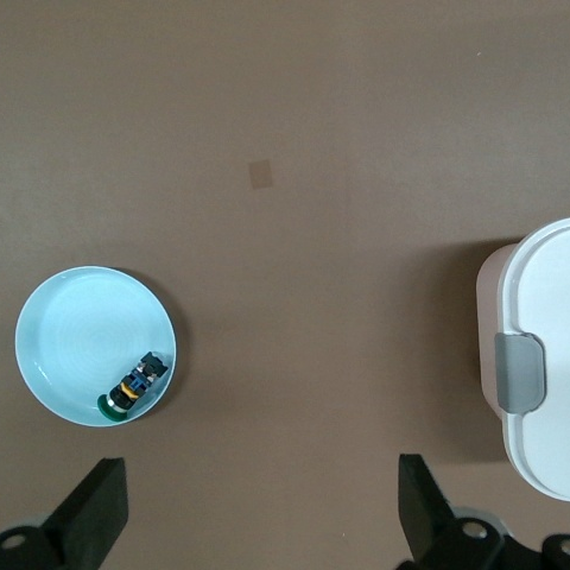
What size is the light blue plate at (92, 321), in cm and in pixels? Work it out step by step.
True size: about 18.6 cm
Edges: (16, 347), (175, 347)
Size in the image = 175 - 16 = 159 px
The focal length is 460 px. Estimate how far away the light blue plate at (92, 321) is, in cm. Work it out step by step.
Depth = focal length * true size / size in the image = 460 * 18.6 / 159 = 53.8 cm
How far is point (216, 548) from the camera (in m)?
0.564
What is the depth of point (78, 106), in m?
0.509
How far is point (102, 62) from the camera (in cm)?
50.3
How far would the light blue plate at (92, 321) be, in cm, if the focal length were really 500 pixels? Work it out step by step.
Depth = focal length * true size / size in the image = 500 * 18.6 / 159 = 58.5 cm
